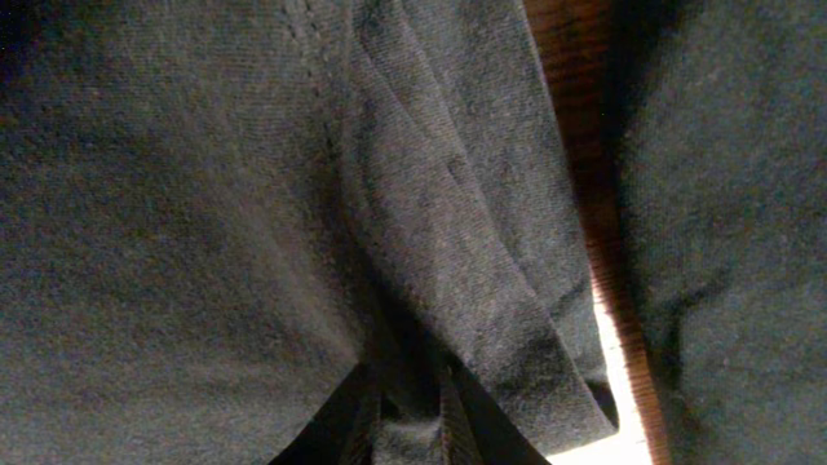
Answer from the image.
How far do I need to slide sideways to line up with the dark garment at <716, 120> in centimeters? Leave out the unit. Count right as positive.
4.3
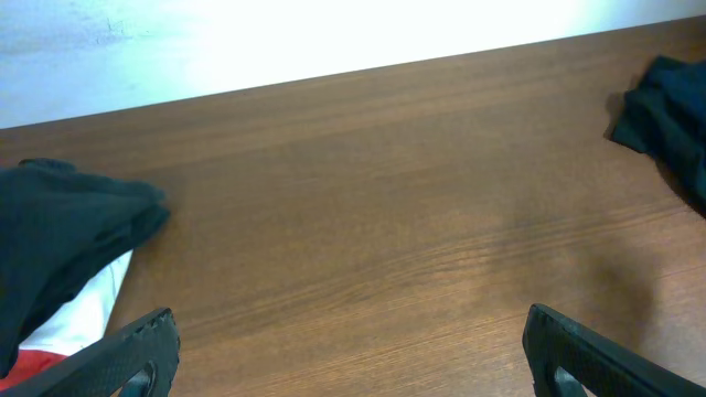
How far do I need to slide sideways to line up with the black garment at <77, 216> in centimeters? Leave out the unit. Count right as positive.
-28.7
